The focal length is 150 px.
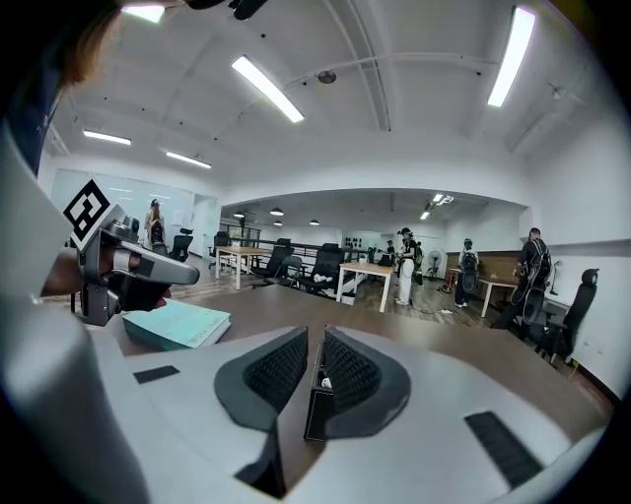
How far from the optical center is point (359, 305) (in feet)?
8.60

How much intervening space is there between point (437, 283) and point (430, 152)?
4741 mm

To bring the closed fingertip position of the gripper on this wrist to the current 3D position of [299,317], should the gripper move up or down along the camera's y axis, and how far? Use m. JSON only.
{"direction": "down", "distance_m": 0.178}

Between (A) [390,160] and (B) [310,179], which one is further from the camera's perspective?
(B) [310,179]

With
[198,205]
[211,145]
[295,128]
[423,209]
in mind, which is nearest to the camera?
[295,128]

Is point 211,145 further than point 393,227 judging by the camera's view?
No

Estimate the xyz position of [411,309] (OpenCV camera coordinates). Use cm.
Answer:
(182.7, 112.2, 245.9)

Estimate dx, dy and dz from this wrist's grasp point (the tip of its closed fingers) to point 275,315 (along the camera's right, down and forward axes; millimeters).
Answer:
(-132, 169, 374)

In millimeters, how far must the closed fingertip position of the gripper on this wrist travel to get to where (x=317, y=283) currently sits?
2127

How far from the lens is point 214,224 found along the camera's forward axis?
177.14 inches

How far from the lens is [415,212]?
4.38 metres

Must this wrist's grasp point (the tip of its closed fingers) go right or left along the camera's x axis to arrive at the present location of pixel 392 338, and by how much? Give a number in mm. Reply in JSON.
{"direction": "right", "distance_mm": 242}

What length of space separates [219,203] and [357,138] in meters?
4.72

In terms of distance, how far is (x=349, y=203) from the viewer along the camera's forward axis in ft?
15.68

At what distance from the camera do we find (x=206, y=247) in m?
4.75

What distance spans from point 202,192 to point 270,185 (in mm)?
2611

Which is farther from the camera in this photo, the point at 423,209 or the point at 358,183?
the point at 423,209

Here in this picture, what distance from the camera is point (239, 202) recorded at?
4.27 meters

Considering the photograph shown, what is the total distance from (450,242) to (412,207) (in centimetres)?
195.6

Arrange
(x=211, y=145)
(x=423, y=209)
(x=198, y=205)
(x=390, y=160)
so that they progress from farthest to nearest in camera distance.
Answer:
(x=198, y=205)
(x=423, y=209)
(x=211, y=145)
(x=390, y=160)

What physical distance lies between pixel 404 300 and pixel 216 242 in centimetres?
519.0

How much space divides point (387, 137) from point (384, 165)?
2.130 feet

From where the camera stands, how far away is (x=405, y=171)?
2198mm

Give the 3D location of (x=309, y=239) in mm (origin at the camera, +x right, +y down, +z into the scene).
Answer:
(-236, -389, 5038)

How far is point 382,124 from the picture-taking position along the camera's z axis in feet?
7.13

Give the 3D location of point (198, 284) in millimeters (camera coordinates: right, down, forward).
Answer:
(-2504, 725, 2661)

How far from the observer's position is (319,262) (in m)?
2.69
